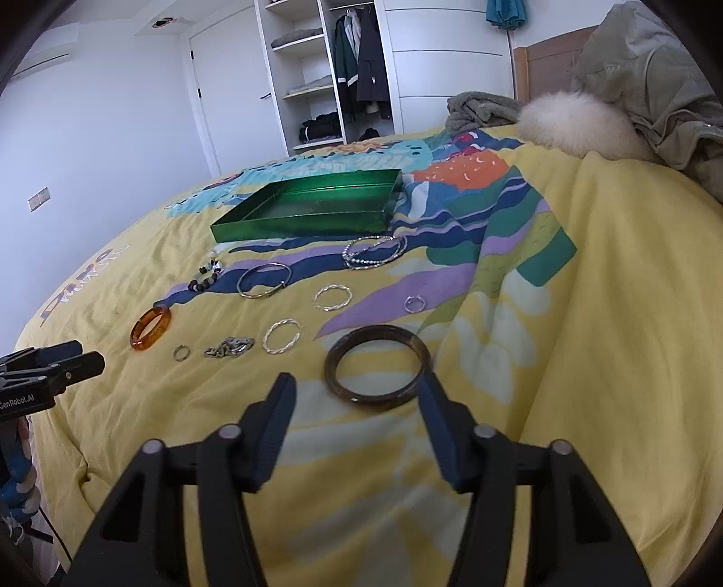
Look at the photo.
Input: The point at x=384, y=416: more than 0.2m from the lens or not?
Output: nope
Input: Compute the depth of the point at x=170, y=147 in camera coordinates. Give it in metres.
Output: 1.750m
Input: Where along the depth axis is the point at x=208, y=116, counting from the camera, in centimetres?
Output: 191.1cm
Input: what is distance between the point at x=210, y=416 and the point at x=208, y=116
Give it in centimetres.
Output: 287.2cm
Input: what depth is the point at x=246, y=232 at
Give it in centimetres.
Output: 40.9cm
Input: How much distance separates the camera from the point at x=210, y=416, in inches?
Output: 7.2in
